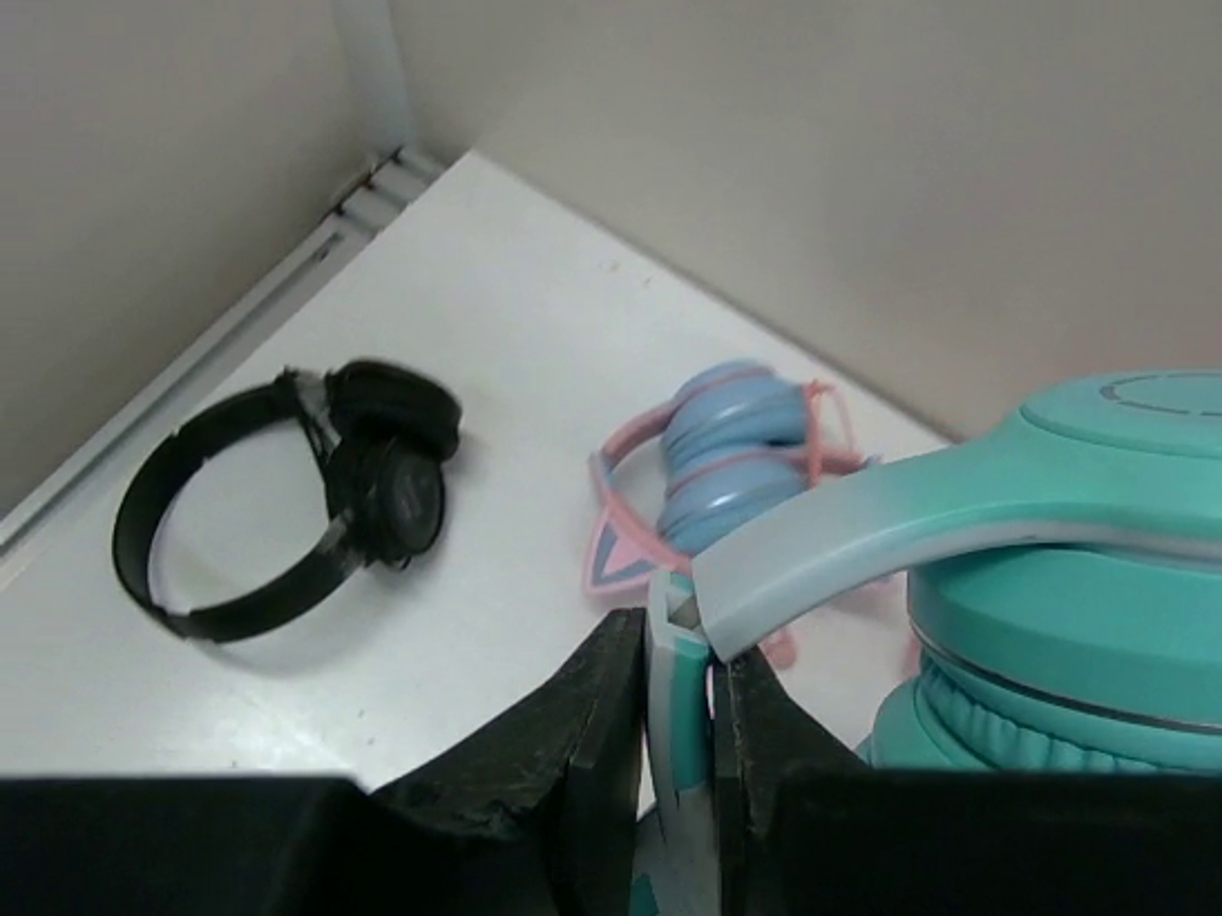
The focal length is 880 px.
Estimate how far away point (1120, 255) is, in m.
0.409
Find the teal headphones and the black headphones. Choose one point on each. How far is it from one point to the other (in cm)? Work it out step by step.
Teal headphones: at (1169, 570), depth ≈ 10.7 cm
Black headphones: at (380, 425), depth ≈ 44.7 cm
Offset across the image ≈ 23.5 cm
Depth offset = 44.7 - 10.7 = 34.0 cm
Distance = √(offset across the image² + depth offset²) = √(23.5² + 34.0²) = 41.3 cm
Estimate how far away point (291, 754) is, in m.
0.437
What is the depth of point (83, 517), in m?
0.460
